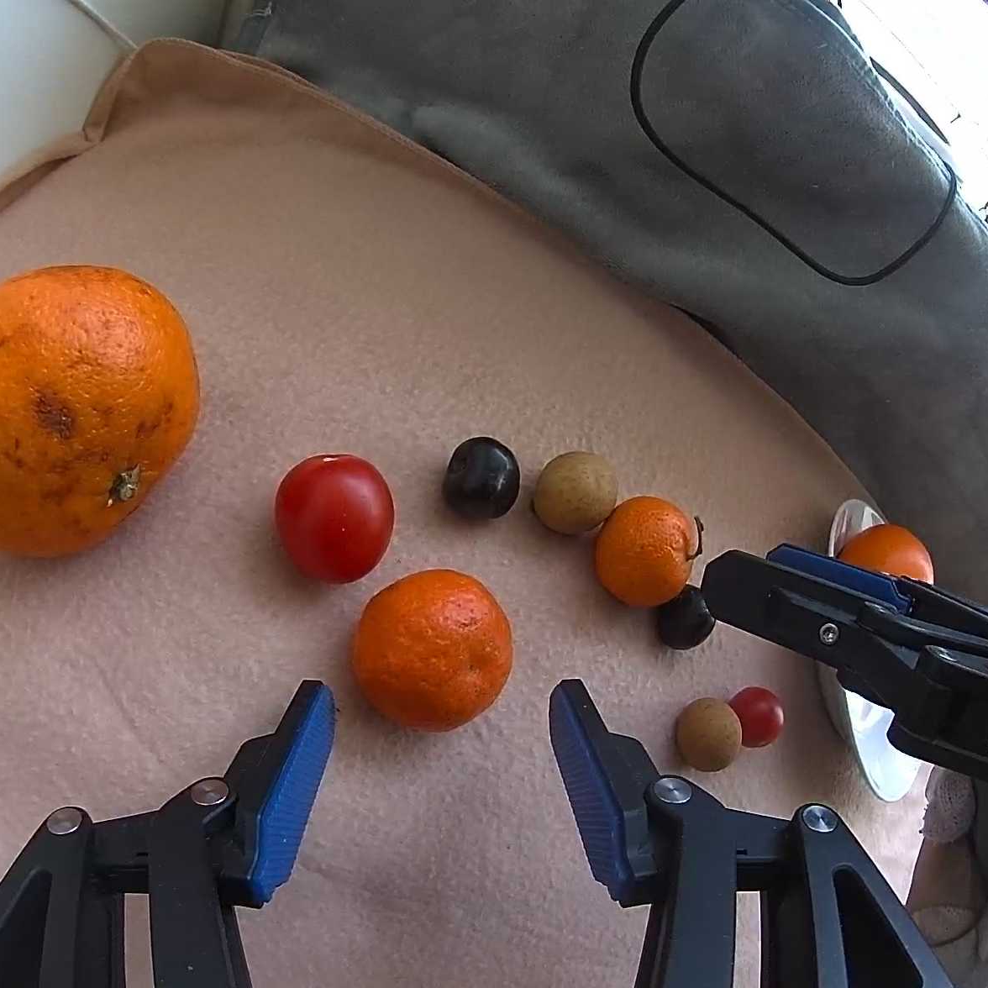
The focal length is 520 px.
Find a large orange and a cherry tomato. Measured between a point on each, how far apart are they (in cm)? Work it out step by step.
Large orange: at (433, 638), depth ≈ 11.6 cm
Cherry tomato: at (335, 506), depth ≈ 12.1 cm
Offset in the image plane ≈ 3.8 cm
Depth offset = 12.1 − 11.6 = 0.5 cm
Total distance = √(offset in the image plane² + depth offset²) = √(3.8² + 0.5²) = 3.8 cm
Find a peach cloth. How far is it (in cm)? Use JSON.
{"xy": [368, 305], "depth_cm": 17.1}
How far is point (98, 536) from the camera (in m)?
0.102
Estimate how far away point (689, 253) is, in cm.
20.5
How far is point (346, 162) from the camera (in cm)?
19.1
